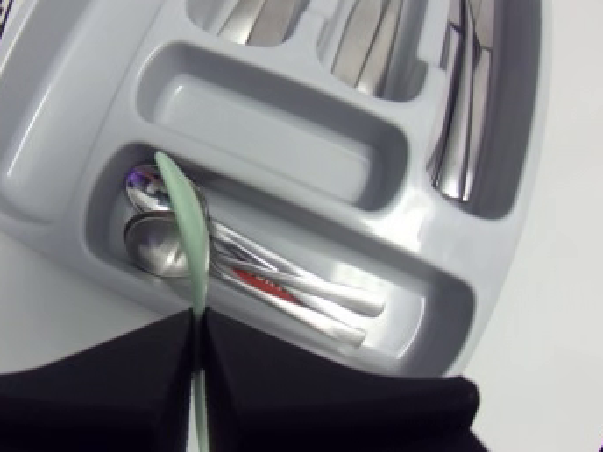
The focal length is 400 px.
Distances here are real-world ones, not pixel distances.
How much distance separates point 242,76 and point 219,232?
76 mm

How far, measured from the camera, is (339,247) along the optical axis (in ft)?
0.656

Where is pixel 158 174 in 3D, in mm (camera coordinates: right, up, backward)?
(-67, 25, -178)

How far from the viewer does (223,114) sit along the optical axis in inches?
7.67

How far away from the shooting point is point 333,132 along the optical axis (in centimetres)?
19.8

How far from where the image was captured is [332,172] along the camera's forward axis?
7.90 inches

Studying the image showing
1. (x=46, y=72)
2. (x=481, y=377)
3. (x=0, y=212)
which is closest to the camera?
(x=0, y=212)

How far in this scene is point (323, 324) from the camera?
19.7 cm

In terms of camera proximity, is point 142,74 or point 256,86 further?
point 256,86

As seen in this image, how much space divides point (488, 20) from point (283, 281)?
22.3 cm

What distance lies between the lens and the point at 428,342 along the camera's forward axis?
199mm

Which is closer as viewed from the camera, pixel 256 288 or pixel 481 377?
pixel 256 288

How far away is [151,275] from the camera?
6.92 inches

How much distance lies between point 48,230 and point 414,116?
0.178m

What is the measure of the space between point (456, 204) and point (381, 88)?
0.253 ft

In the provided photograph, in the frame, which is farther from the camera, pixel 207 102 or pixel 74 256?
pixel 207 102

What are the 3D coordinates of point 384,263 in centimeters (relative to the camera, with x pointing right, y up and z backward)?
(4.3, -1.9, -20.1)

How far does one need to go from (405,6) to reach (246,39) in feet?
0.353

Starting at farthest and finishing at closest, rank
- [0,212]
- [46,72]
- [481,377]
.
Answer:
[481,377] → [46,72] → [0,212]

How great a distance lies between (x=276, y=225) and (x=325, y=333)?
0.198 ft

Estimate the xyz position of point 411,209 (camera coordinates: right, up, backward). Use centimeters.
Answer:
(4.9, 0.7, -17.3)

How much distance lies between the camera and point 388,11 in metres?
0.221

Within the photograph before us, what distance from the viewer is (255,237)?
0.199 metres
